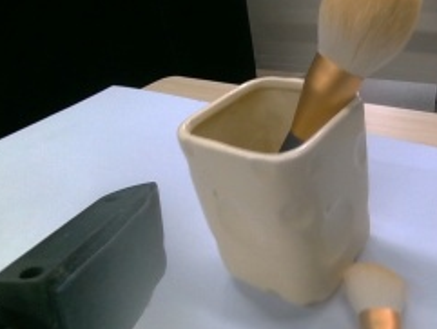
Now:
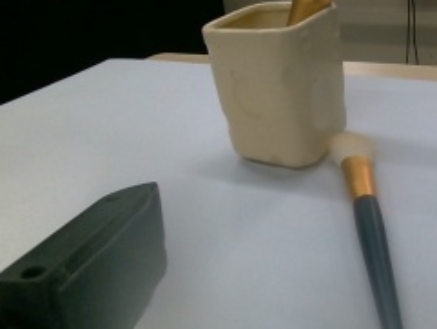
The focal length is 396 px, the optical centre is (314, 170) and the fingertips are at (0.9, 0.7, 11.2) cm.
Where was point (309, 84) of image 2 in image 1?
[318, 216]
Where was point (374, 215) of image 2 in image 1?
out of view
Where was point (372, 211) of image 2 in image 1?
out of view
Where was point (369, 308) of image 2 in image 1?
out of view
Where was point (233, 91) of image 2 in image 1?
[217, 212]
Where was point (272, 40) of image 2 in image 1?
[266, 171]
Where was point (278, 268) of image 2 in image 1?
out of view
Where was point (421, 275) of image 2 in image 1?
out of view
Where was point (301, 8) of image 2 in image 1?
[313, 103]
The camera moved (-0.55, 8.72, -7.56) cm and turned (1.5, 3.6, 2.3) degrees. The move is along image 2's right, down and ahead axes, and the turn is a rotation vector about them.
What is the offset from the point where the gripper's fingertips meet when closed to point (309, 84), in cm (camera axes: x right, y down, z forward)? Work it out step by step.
In image 1: (318, 216)
Lens distortion: small
Corrected for the turn = (318, 216) rotated by (-1.5, -3.6, -2.3) degrees = (295, 227)
Disparity in y = 227 - 84 = 143 px
Pixels from centre = 227 - 170 = 57 px
Depth = (focal length * move down - pixels from centre * move ahead) / disparity = (396 * 8.72 - 57 * (-7.56)) / 143 = (3453.12 - (-430.92)) / 143 = 3884.04 / 143 = 27.2 cm
Right of the camera = (x - centre x) * depth / focal length = (309 - 314) * 27.2 / 396 = -0.3 cm
Down from the camera = (y - centre y) * depth / focal length = (84 - 170) * 27.2 / 396 = -5.9 cm
Offset = (right, down, depth) - fingertips = (-0.3, -5.9, 27.2) - (0.9, 0.7, 11.2) = (-1.2, -6.6, 16.0) cm
Between the fingers? no
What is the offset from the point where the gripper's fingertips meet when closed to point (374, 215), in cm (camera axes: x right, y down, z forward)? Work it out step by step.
In image 1: out of view, so can't triangulate
Depth by eye ~ 23.3 cm
Right of the camera = (x - centre x) * depth / focal length = (374 - 314) * 23.3 / 396 = 3.5 cm
Down from the camera = (y - centre y) * depth / focal length = (215 - 170) * 23.3 / 396 = 2.6 cm
Offset = (right, down, depth) - fingertips = (3.5, 2.6, 23.3) - (0.9, 0.7, 11.2) = (2.6, 1.9, 12.1) cm
Between the fingers? no
